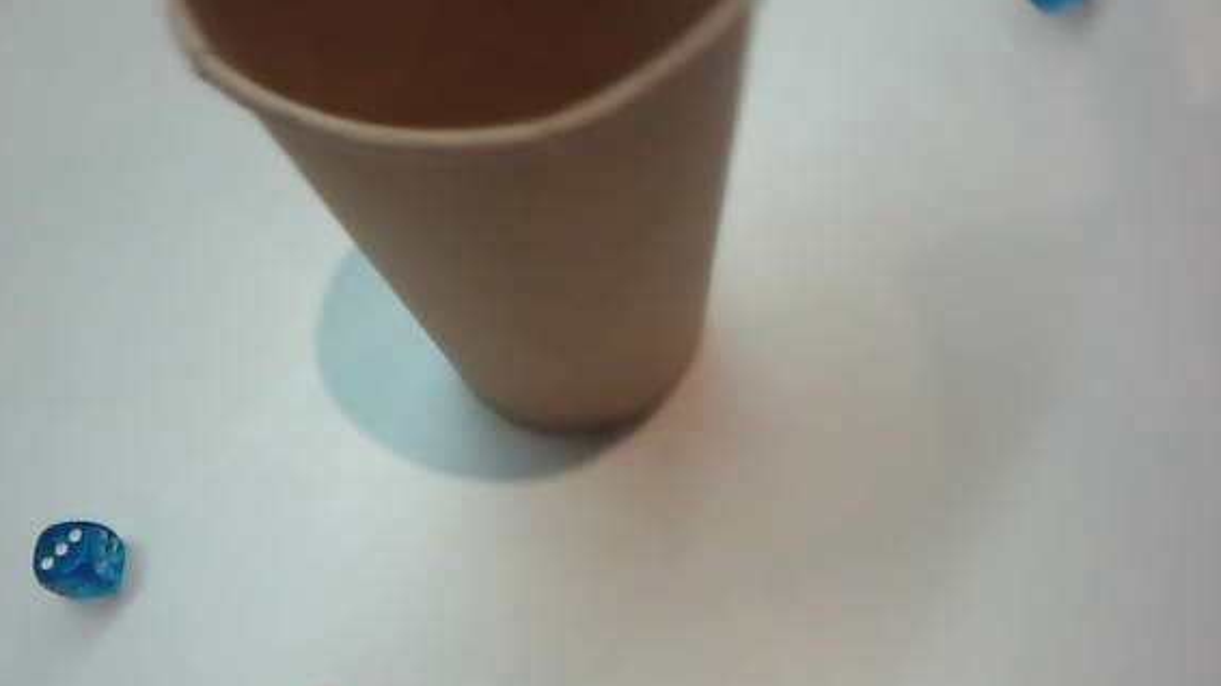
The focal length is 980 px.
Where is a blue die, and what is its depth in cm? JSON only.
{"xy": [78, 555], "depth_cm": 18.1}
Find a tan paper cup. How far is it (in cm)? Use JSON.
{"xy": [499, 91], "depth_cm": 17.6}
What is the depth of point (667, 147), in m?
0.116
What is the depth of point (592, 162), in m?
0.109
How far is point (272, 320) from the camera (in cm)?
21.3
